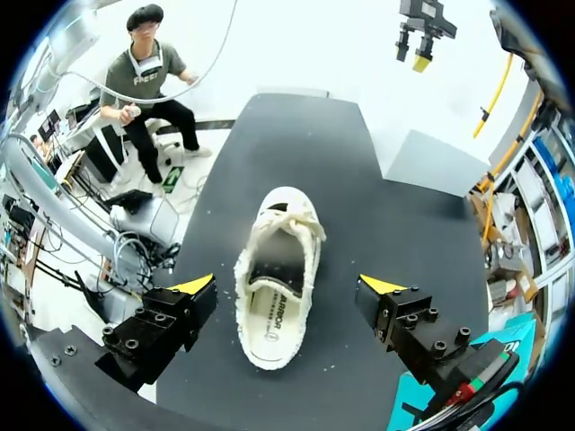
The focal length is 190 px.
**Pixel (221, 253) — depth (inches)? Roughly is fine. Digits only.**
11

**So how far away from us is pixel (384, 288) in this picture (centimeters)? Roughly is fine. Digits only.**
8

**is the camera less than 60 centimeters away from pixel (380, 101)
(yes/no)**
Yes.

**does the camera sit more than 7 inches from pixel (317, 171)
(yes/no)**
Yes.

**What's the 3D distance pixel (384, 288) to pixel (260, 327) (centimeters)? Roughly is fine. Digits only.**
18

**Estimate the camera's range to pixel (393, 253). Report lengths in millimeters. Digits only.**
291

